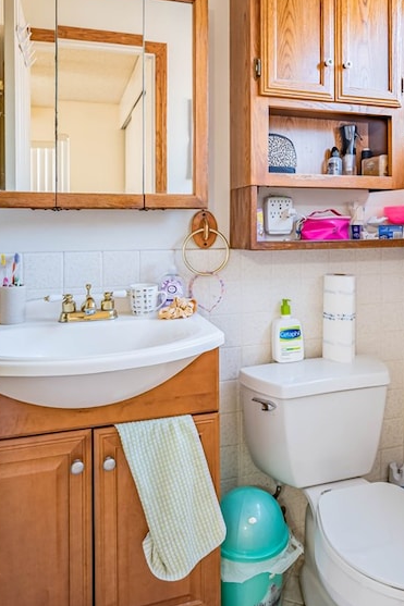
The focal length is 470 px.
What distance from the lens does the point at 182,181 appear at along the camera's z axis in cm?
150

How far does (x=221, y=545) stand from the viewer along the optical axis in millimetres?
1463

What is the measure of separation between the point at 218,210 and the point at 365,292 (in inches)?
26.8

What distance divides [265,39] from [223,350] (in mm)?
1045

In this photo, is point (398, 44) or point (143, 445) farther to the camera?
point (398, 44)

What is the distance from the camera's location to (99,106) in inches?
55.6

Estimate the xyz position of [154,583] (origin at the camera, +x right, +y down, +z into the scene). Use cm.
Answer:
(-11, 70, 133)

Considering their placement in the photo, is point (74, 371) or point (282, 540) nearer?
point (74, 371)

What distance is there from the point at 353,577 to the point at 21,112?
1504 mm

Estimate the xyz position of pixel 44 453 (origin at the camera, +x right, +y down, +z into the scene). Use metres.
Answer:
(-0.36, 0.34, 1.20)

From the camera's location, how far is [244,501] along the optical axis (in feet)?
4.94

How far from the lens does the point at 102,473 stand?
1.25m

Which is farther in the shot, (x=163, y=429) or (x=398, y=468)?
(x=398, y=468)

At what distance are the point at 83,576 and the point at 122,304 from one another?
71 centimetres

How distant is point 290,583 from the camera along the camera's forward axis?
5.73 feet

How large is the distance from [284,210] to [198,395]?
722 mm

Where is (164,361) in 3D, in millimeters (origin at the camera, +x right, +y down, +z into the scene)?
(-80, 127, 1120)

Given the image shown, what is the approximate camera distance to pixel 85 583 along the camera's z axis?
128cm

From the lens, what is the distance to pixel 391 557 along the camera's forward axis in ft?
3.89

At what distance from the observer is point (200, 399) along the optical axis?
128 centimetres

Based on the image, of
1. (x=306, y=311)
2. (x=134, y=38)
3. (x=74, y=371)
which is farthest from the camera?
(x=306, y=311)

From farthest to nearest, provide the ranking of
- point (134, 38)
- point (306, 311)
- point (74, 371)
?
1. point (306, 311)
2. point (134, 38)
3. point (74, 371)

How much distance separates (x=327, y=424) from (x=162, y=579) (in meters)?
0.61
